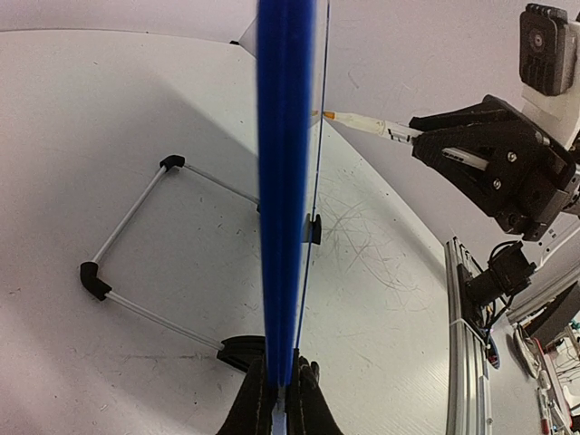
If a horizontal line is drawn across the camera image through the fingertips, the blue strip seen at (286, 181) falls above it.
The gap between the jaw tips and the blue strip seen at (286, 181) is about 0.077 m.
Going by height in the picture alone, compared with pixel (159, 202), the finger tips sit lower.
